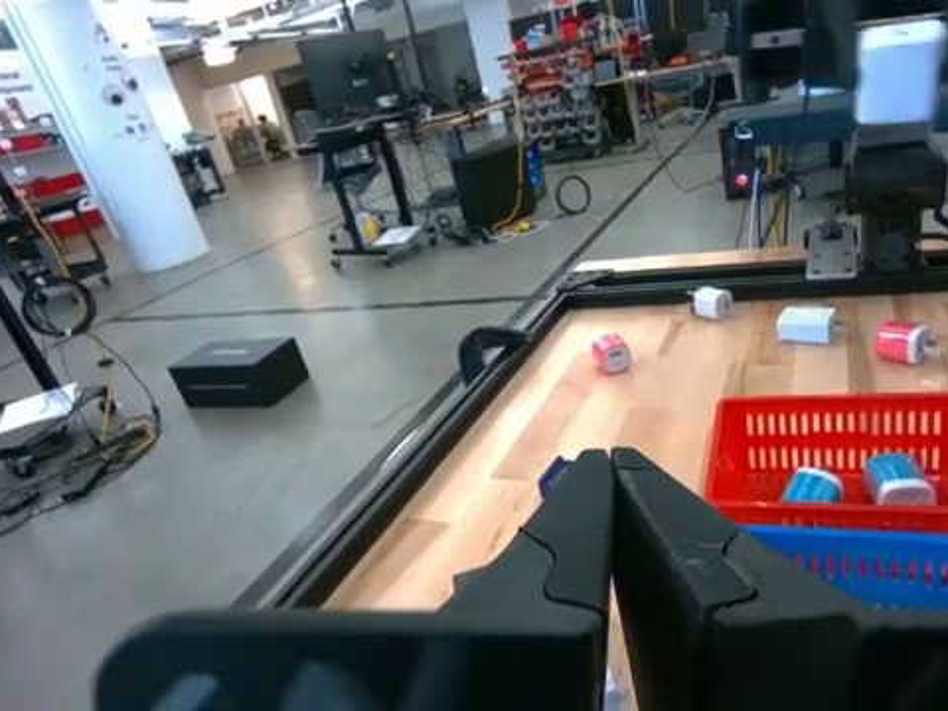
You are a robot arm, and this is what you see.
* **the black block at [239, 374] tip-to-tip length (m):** 0.607
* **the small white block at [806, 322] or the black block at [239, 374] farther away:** black block
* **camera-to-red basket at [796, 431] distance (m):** 0.426
